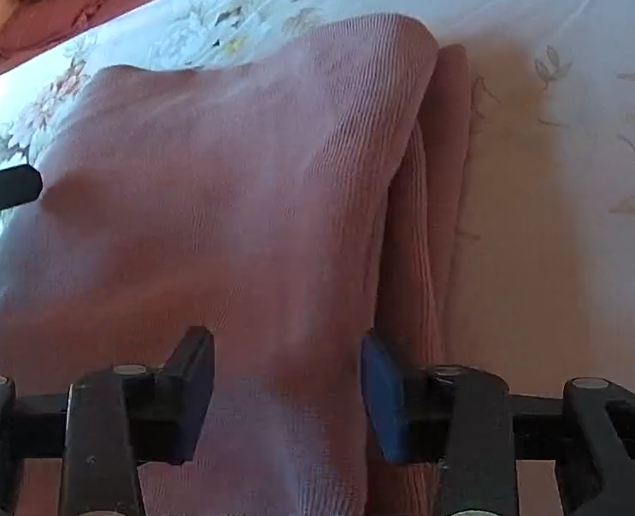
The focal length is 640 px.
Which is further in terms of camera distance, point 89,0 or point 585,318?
point 89,0

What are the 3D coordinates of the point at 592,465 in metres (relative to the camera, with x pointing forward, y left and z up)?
(0.072, -0.034, -0.027)

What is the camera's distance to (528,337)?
0.206 meters

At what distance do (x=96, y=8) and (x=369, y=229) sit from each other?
1.782 meters

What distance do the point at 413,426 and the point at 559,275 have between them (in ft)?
0.446

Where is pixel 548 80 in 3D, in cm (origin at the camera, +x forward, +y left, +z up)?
(26.5, -10.4, 7.7)

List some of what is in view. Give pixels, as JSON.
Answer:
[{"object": "garment", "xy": [221, 197]}]

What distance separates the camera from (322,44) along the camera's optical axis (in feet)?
0.821

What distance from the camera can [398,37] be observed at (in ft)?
0.749

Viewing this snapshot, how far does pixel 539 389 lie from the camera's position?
0.194m

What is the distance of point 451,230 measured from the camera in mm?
243

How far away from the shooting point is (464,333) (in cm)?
21.9

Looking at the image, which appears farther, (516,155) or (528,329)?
(516,155)

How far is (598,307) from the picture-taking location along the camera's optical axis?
0.198 m

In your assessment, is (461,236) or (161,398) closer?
(161,398)

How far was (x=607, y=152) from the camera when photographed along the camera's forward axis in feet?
0.751

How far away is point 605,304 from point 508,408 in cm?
12.8
